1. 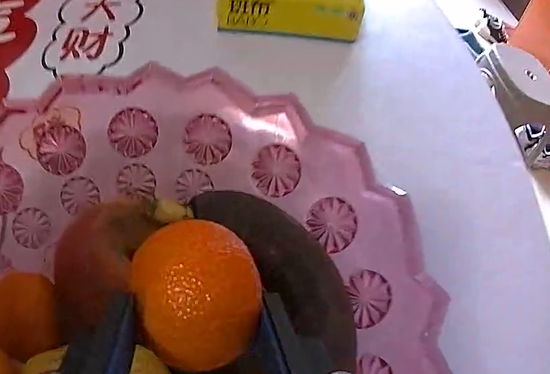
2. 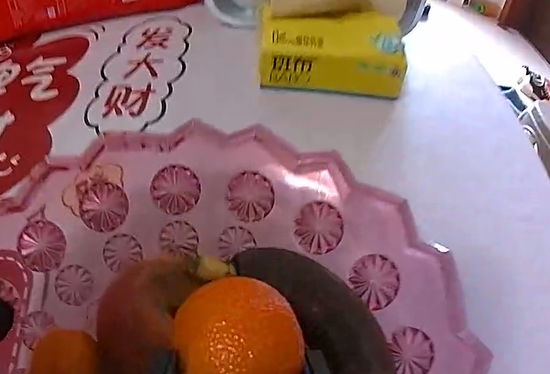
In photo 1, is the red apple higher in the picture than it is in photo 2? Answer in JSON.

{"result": "yes"}

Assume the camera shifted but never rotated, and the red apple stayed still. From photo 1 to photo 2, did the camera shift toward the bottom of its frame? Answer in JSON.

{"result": "no"}

